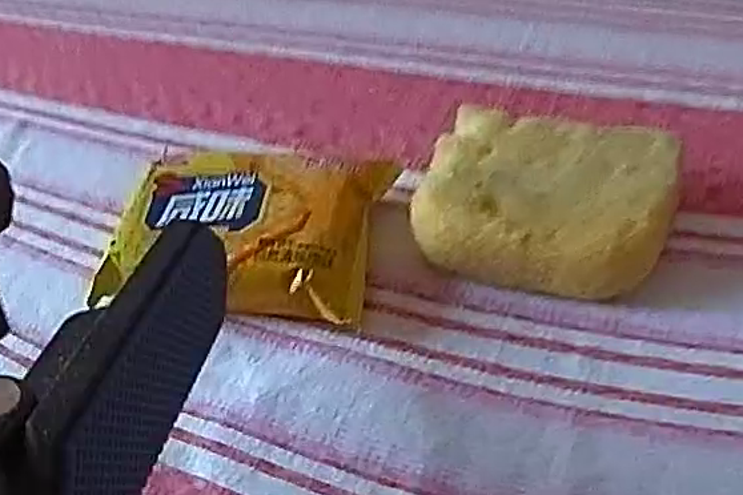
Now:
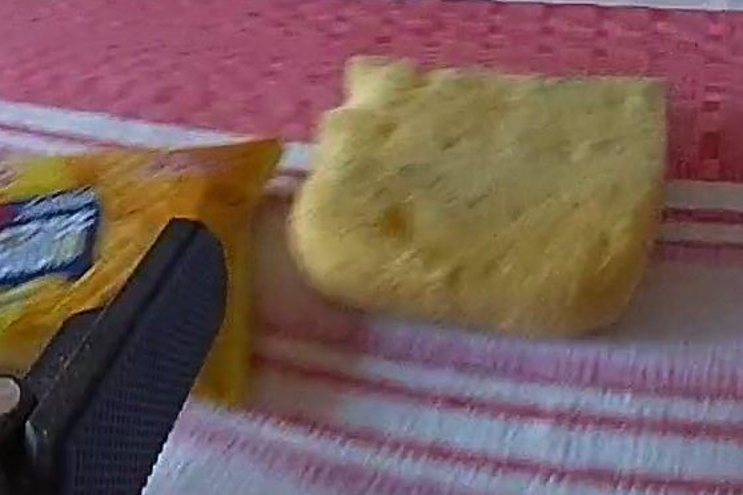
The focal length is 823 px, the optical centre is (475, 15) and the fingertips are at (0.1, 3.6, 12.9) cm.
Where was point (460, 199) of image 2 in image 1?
[532, 193]
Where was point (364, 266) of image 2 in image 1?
[463, 230]
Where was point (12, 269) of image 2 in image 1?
[183, 220]
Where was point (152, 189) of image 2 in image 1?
[305, 177]
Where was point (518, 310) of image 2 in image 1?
[565, 269]
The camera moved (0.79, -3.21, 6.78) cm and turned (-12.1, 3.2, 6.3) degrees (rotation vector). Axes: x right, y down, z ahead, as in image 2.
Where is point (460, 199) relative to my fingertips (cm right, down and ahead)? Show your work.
In image 1: (532, 193)
Lens distortion: small
With the camera's turn undone = (532, 193) rotated by (12.1, -3.2, -6.3) degrees = (494, 12)
Shift in y = 12 - 199 = -187 px
Pixels from centre = 12 - 15 = -3 px
Depth = (focal length * move down - pixels from centre * move ahead) / shift = (823 * (-3.21) - (-3) * 6.78) / (-187) = (-2641.83 - (-20.34)) / (-187) = -2621.49 / (-187) = 14.0 cm
Right of the camera = (x - centre x) * depth / focal length = (460 - 475) * 14.0 / 823 = -0.3 cm
Down from the camera = (y - centre y) * depth / focal length = (199 - 15) * 14.0 / 823 = 3.1 cm
Offset = (right, down, depth) - fingertips = (-0.3, 3.1, 14.0) - (0.1, 3.6, 12.9) = (-0.4, -0.5, 1.1) cm
Between the fingers? maybe
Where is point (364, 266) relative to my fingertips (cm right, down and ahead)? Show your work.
In image 1: (463, 230)
Lens distortion: small
With the camera's turn undone = (463, 230) rotated by (12.1, -3.2, -6.3) degrees = (432, 55)
Shift in y = 55 - 266 = -211 px
Pixels from centre = 55 - 15 = 40 px
Depth = (focal length * move down - pixels from centre * move ahead) / shift = (823 * (-3.21) - 40 * 6.78) / (-211) = (-2641.83 - 271.2) / (-211) = -2913.03 / (-211) = 13.8 cm
Right of the camera: about -1.9 cm
Down from the camera: about 4.4 cm
Offset = (right, down, depth) - fingertips = (-1.9, 4.4, 13.8) - (0.1, 3.6, 12.9) = (-2.0, 0.8, 0.9) cm
Between the fingers? maybe
